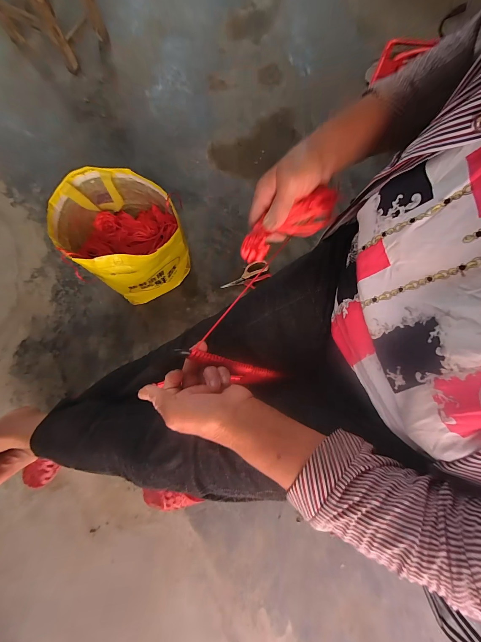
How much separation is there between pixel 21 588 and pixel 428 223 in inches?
41.86

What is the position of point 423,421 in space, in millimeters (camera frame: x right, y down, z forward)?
(162, 88, 239)

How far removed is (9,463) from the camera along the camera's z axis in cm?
55.3

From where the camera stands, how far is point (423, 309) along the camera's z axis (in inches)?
9.89

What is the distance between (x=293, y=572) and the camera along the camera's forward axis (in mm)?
684

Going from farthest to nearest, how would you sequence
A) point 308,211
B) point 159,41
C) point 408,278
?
point 159,41, point 308,211, point 408,278

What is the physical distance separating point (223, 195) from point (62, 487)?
898 mm

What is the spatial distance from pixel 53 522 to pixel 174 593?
1.112 ft

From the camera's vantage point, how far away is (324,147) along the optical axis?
31.8 cm

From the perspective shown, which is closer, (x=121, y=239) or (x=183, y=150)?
(x=121, y=239)

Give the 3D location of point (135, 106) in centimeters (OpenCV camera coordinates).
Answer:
(-33.3, -68.0, 85.7)

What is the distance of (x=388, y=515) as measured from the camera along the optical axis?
0.232 metres

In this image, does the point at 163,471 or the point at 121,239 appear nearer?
the point at 163,471

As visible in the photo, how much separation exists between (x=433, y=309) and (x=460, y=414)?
8.9 centimetres

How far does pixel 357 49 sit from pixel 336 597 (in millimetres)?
1664

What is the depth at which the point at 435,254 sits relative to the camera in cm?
23.2

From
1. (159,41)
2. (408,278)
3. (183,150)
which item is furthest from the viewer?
(159,41)

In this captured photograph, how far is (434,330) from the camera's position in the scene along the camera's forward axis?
237 millimetres

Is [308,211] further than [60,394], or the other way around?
[60,394]

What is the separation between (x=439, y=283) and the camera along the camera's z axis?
24.1cm

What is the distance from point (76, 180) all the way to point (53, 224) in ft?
0.360

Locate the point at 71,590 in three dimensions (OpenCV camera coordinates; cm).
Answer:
(-39.6, 63.3, 63.6)

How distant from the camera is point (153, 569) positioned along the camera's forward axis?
63.9 centimetres
